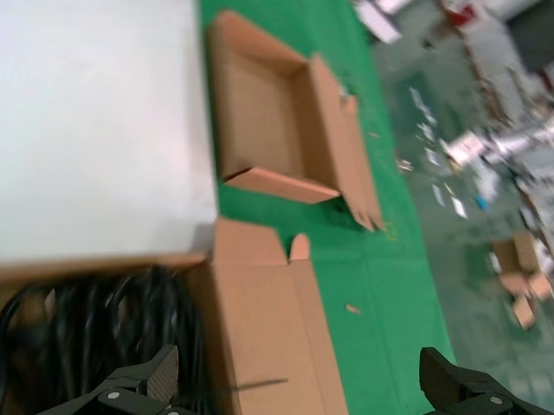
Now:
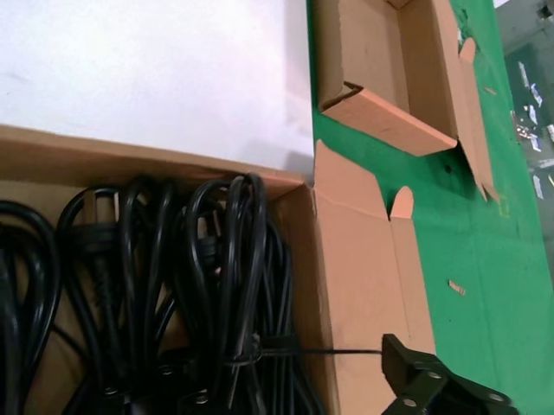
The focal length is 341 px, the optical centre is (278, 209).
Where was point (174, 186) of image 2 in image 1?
[97, 282]
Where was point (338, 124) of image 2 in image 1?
[240, 190]
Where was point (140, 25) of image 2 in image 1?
[57, 139]
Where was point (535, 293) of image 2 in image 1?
[421, 300]
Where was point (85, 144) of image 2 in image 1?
[22, 269]
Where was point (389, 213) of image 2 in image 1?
[288, 258]
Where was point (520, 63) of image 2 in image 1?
[412, 88]
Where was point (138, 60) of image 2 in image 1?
[58, 170]
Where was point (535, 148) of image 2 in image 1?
[432, 161]
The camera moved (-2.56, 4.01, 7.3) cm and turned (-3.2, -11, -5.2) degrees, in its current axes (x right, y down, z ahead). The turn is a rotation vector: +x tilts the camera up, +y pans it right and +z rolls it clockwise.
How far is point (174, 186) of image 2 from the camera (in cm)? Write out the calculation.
In image 1: (97, 282)
Lens distortion: small
Corrected for the turn = (97, 282) rotated by (3.2, 11, 5.2) degrees = (171, 245)
Shift in y = 245 − 186 = 59 px
Pixels from centre = 245 − 209 = 36 px
Depth = (focal length × move down − pixels from centre × move ahead) / shift = (341 × 4.01 − 36 × 7.3) / 59 = (1367.41 − 262.8) / 59 = 1104.61 / 59 = 18.7 cm
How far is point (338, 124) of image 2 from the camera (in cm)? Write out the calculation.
In image 1: (240, 190)
Lens distortion: small
Corrected for the turn = (240, 190) rotated by (3.2, 11, 5.2) degrees = (308, 170)
Shift in y = 170 − 124 = 46 px
Pixels from centre = 170 − 209 = -39 px
Depth = (focal length × move down − pixels from centre × move ahead) / shift = (341 × 4.01 − (-39) × 7.3) / 46 = (1367.41 − (-284.7)) / 46 = 1652.11 / 46 = 35.9 cm
